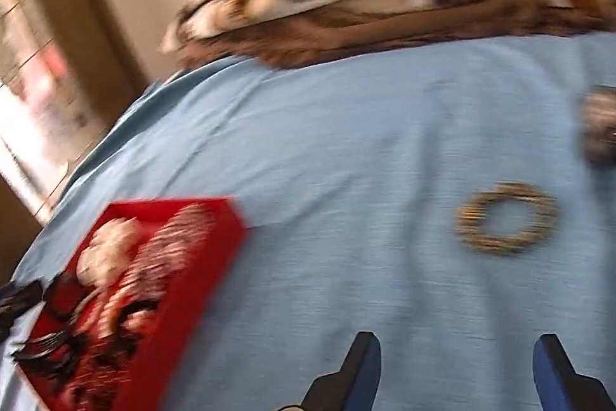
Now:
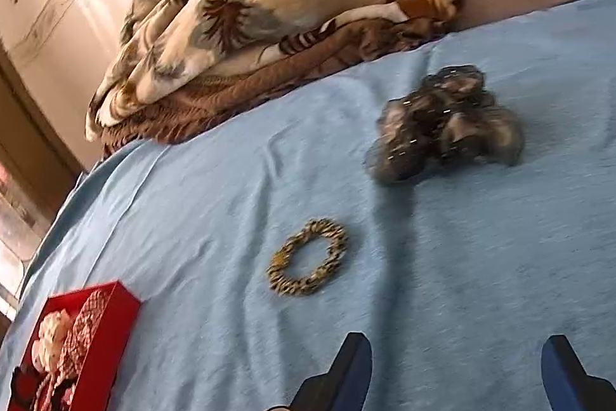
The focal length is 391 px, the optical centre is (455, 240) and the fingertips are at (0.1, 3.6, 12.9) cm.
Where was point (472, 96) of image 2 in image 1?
out of view
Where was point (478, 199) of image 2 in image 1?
out of view
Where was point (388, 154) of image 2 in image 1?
[605, 137]
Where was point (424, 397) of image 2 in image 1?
out of view
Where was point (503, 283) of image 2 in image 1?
out of view
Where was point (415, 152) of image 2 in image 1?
out of view
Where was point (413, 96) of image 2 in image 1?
out of view
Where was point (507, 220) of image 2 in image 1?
out of view
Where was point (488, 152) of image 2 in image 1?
out of view
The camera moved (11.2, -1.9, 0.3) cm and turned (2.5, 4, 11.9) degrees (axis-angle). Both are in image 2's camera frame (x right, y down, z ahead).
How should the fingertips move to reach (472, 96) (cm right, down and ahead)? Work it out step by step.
Same point in image 1: out of view, so can't triangulate
Depth by eye ≈ 24.6 cm
Right of the camera ≈ 1.2 cm
Down from the camera ≈ -9.5 cm
From the fingertips = (right, down, depth) − fingertips = (1.2, -9.5, 24.6) − (0.1, 3.6, 12.9) = (1.1, -13.1, 11.7) cm
Between the fingers? no
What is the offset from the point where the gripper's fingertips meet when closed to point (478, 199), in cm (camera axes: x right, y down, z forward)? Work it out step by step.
Same point in image 1: out of view, so can't triangulate
Depth by eye ≈ 24.2 cm
Right of the camera = (x − centre x) × depth ÷ focal length = (478 − 455) × 24.2 ÷ 391 = 1.4 cm
Down from the camera = (y − centre y) × depth ÷ focal length = (199 − 240) × 24.2 ÷ 391 = -2.5 cm
From the fingertips = (right, down, depth) − fingertips = (1.4, -2.5, 24.2) − (0.1, 3.6, 12.9) = (1.3, -6.1, 11.3) cm
Between the fingers? no
